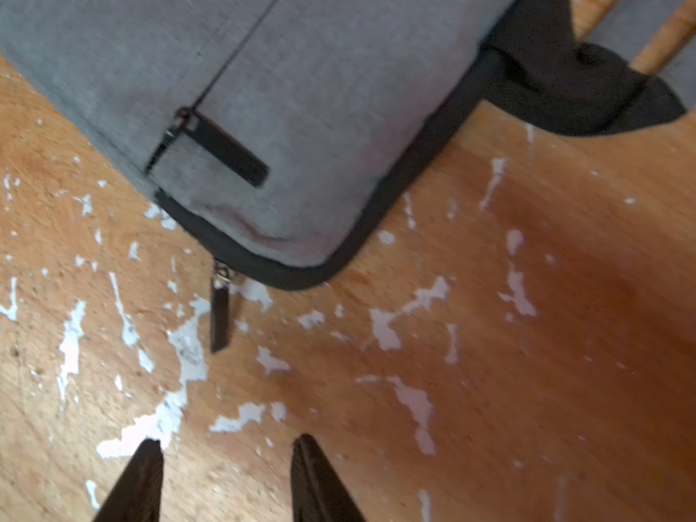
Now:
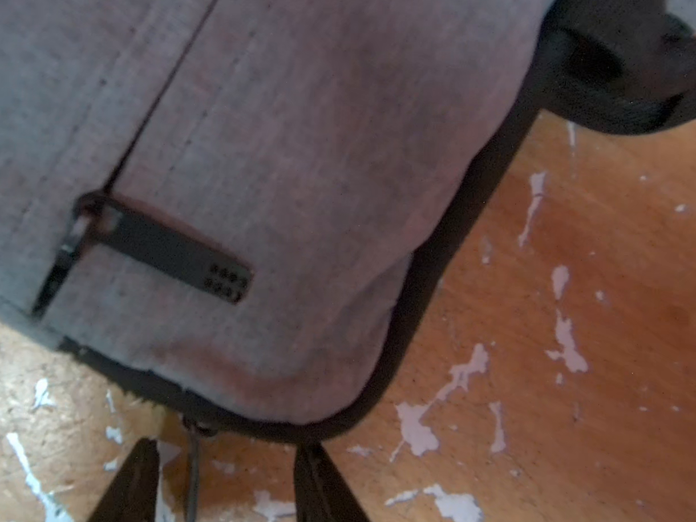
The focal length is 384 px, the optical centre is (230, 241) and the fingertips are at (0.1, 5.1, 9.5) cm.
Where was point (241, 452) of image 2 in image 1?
[252, 317]
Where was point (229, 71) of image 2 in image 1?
[266, 53]
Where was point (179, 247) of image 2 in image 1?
[228, 146]
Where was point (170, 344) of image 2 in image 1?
[215, 205]
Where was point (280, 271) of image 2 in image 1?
[285, 172]
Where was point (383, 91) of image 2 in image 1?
[357, 71]
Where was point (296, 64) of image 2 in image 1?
[305, 53]
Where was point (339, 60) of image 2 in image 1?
[331, 51]
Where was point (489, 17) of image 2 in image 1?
[426, 33]
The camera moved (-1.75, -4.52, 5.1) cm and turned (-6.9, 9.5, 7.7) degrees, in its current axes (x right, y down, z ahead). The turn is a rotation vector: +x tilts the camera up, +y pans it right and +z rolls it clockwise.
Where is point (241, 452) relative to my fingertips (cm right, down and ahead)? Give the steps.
Match in image 1: (252, 317)
Lens distortion: small
Without the rotation = (252, 317) rotated by (6.9, -9.5, -7.7) degrees = (195, 271)
Shift in y = 271 - 452 = -181 px
Pixels from centre = 271 - 241 = 30 px
Depth = (focal length × move down - pixels from centre × move ahead) / shift = (384 × (-4.52) - 30 × 5.1) / (-181) = (-1735.68 - 153) / (-181) = -1888.68 / (-181) = 10.4 cm
Right of the camera ≈ 0.3 cm
Down from the camera ≈ 5.3 cm
From the fingertips = (right, down, depth) - fingertips = (0.3, 5.3, 10.4) - (0.1, 5.1, 9.5) = (0.2, 0.2, 0.9) cm
Between the fingers? maybe
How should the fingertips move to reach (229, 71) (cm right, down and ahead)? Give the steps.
Match in image 1: (266, 53)
Lens distortion: small, but non-square pixels can throw off triangulation
Depth ≈ 7.8 cm
Right of the camera ≈ 0.0 cm
Down from the camera ≈ -3.2 cm
From the fingertips = (right, down, depth) - fingertips = (0.0, -3.2, 7.8) - (0.1, 5.1, 9.5) = (-0.1, -8.3, -1.7) cm
Between the fingers? no
